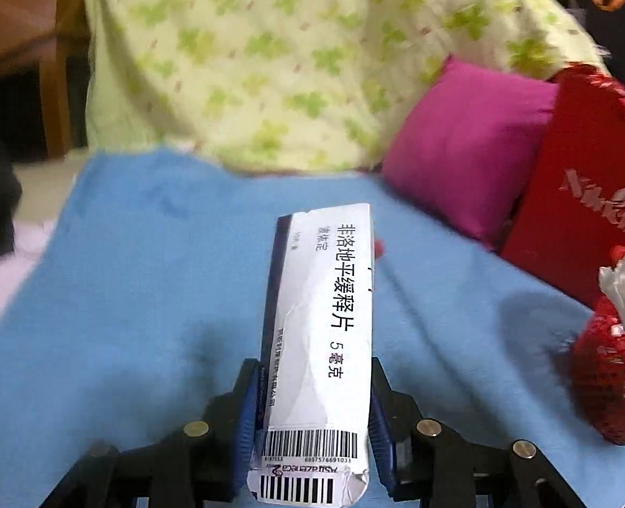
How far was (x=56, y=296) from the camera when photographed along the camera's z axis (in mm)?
319

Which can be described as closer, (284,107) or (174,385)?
(174,385)

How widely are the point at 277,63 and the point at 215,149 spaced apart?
1.108ft

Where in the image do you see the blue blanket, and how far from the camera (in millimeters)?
(122, 344), 276 millimeters

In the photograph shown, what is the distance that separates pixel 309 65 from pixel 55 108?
74.3 cm

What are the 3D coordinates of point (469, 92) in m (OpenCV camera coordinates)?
(0.312, -0.331, 0.544)

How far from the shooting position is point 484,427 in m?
0.223

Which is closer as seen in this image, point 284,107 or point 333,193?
point 333,193

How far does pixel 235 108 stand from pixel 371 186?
0.426 m

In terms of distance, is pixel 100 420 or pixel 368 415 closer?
pixel 368 415

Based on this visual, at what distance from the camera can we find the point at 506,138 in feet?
1.482

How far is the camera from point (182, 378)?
25.4 centimetres

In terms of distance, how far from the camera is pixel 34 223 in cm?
46.9

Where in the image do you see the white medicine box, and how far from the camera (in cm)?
[317, 323], 10.7 cm

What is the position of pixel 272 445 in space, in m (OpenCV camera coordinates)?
(-0.012, 0.056, 0.083)

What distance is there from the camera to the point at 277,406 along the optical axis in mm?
90

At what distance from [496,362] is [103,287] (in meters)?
0.464

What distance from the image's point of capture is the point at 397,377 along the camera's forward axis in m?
0.269

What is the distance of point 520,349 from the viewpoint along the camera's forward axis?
1.012ft
